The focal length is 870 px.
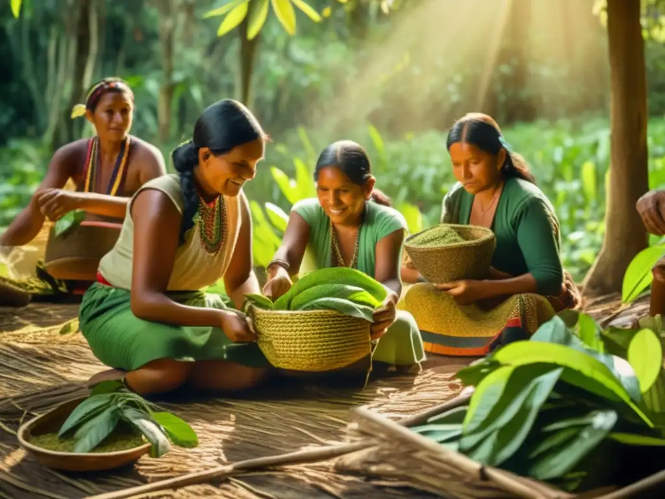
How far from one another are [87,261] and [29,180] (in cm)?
532

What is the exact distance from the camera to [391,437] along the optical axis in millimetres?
2254

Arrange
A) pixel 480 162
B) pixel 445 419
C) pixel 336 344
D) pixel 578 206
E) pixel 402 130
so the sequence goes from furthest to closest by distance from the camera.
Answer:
pixel 402 130, pixel 578 206, pixel 480 162, pixel 336 344, pixel 445 419

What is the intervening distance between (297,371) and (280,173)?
210 centimetres

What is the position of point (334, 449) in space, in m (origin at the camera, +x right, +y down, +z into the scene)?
(0.00, 0.59, 2.56)

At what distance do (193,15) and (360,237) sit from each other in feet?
25.7

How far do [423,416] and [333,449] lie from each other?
29 cm

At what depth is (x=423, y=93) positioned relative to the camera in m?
10.5

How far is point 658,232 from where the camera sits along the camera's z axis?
9.01 ft

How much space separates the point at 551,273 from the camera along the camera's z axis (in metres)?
3.61

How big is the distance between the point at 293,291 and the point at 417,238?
30.8 inches

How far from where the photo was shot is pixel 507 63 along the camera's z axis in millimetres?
10430

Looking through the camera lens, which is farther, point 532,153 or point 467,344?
point 532,153

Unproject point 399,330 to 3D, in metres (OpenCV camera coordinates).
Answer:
(0.27, 0.33, 3.52)

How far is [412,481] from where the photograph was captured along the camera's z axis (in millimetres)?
2338

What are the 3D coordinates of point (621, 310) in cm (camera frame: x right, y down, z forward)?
(133, 28, 402)

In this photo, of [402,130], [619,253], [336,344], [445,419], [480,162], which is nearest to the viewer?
[445,419]

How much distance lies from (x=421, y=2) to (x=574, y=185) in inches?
188

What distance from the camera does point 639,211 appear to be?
2.73 metres

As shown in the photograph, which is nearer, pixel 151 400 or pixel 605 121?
pixel 151 400

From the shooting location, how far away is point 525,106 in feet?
34.4

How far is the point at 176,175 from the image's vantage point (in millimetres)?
3223

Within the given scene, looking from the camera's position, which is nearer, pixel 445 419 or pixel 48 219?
pixel 445 419
